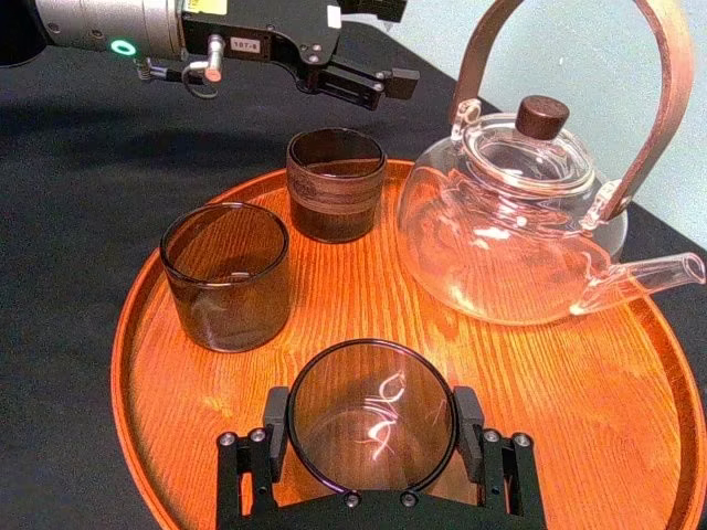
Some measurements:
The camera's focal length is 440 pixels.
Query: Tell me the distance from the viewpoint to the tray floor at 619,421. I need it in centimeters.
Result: 23.5
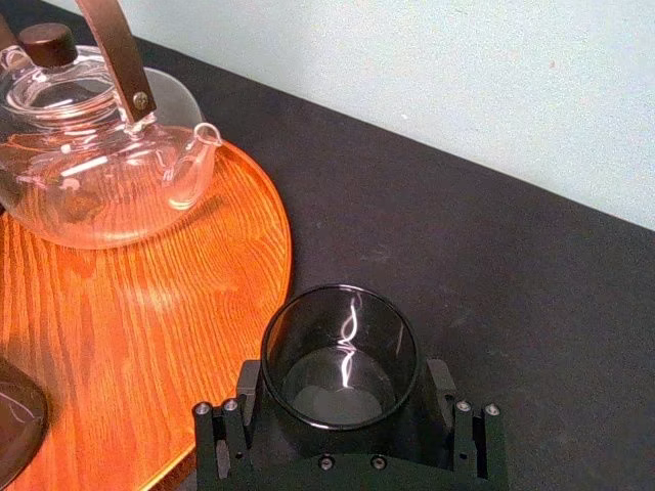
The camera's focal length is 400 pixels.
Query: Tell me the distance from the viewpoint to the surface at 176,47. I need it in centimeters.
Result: 50.4
